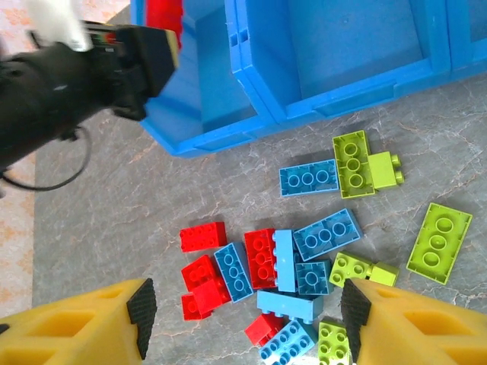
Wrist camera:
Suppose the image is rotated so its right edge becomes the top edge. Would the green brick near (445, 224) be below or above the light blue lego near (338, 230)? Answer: Above
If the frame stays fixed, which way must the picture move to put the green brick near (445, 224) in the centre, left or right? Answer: Left
